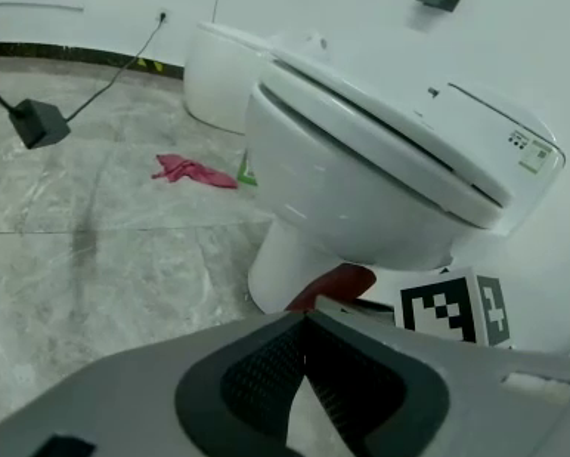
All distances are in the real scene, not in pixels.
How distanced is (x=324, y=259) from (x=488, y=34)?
3.566 feet

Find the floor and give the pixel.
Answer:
(28, 247)

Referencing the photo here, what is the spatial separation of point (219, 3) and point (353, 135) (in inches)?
68.19

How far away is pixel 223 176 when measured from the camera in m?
0.744

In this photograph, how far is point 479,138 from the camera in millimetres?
406

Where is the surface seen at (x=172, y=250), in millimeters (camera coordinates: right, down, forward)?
(-257, 54, 490)

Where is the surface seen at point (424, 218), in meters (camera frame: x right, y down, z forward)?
(0.119, -0.006, 0.170)

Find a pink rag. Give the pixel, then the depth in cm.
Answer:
(195, 169), 69.9 cm

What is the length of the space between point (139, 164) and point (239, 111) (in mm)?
552

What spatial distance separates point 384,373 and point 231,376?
1.91 inches

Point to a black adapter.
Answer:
(40, 124)

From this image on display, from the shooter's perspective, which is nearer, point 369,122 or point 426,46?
point 369,122

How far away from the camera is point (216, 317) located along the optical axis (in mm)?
434

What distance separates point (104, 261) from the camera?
39.6 centimetres

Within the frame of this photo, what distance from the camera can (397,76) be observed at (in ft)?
2.696

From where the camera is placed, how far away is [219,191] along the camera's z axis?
0.701m

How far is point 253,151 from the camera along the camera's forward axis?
0.216 m

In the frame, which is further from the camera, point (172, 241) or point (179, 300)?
point (172, 241)

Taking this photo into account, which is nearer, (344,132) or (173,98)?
(344,132)

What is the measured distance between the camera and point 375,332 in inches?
3.45
